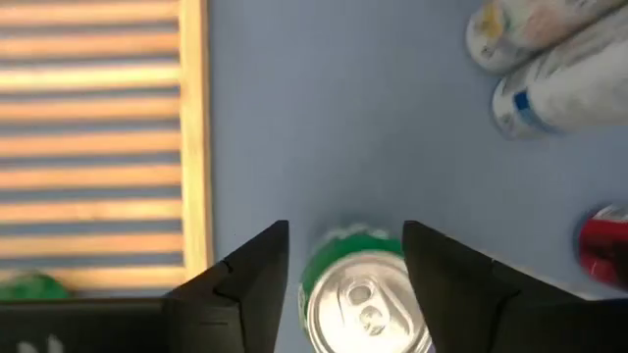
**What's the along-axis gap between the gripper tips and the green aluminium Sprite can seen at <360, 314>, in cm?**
1.0 centimeters.

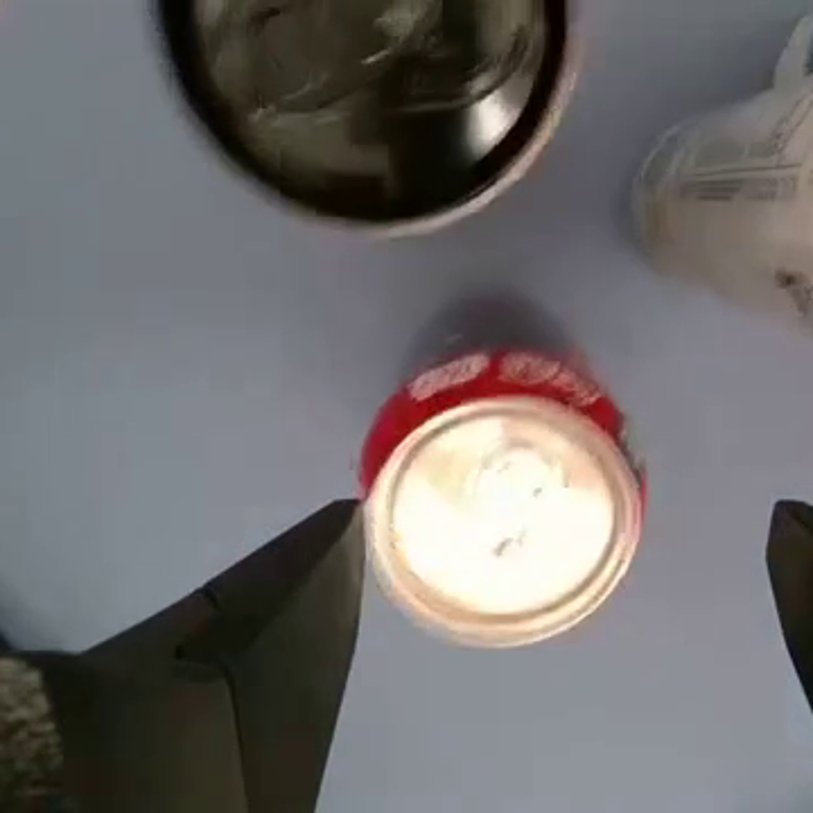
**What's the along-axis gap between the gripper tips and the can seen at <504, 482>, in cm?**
3.1 centimeters.

